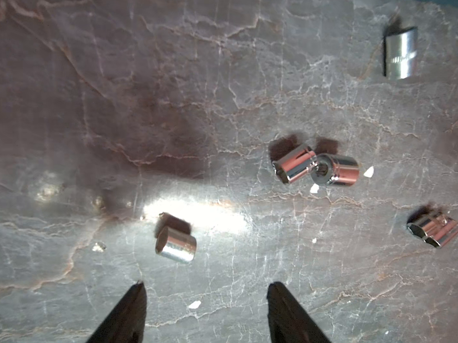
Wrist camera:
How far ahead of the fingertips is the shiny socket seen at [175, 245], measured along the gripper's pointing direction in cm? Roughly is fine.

about 3 centimetres

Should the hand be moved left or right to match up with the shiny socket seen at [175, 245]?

left

